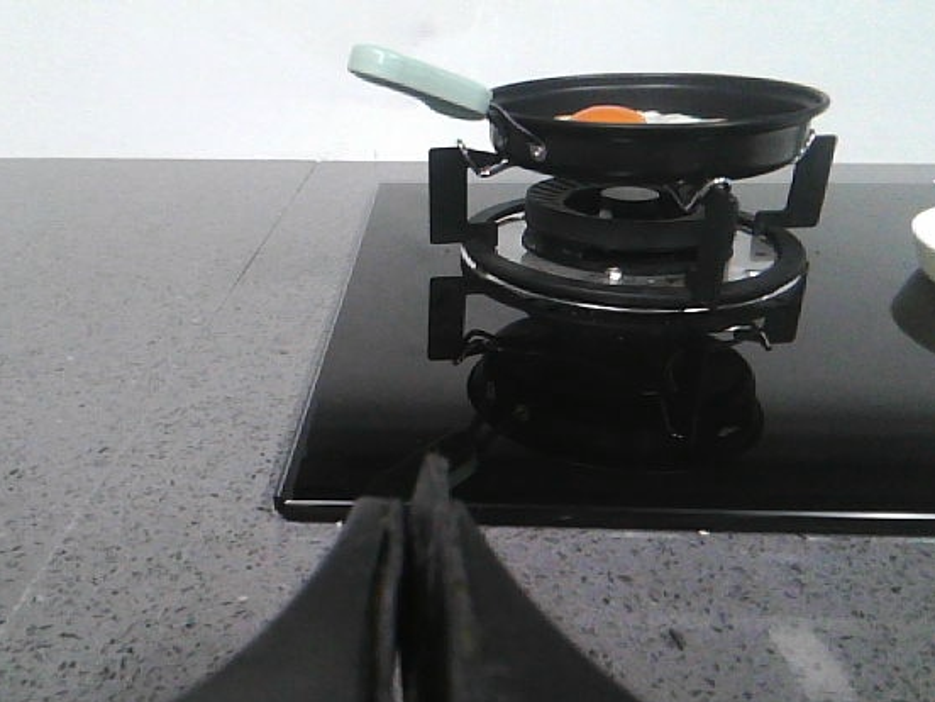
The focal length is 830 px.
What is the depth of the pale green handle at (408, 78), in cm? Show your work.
Real size ≈ 6.2 cm
Endpoints: (350, 56), (488, 109)
Apparent size = √((488 − 350)² + (109 − 56)²) = 148 px
Distance = focal length × real size / apparent size = 830 × 6.2 / 148 = 34.8 cm
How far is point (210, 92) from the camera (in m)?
0.691
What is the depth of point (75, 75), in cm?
68.8
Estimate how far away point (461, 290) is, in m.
0.415
